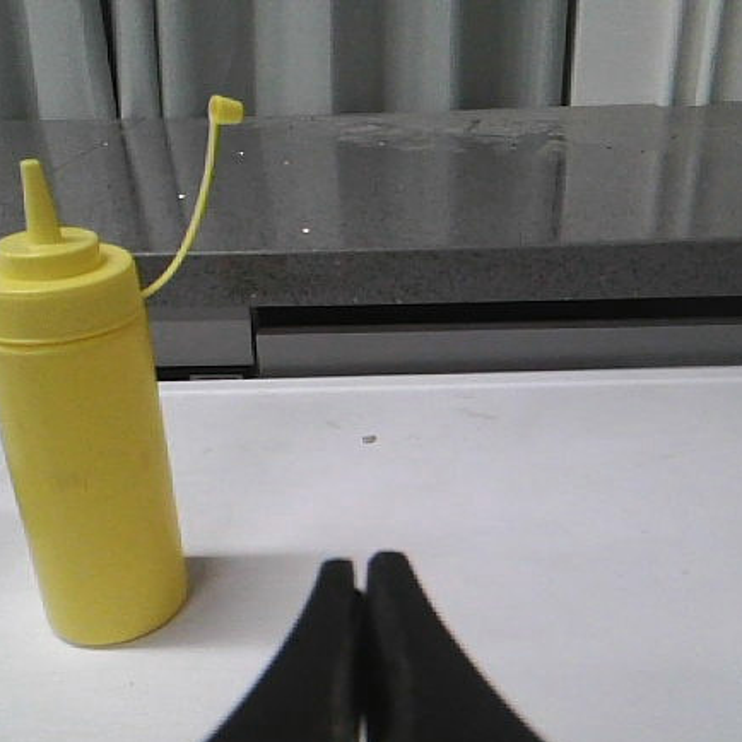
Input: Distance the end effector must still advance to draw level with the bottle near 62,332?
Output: Approx. 192 mm
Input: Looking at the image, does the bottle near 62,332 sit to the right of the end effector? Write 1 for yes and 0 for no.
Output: 0
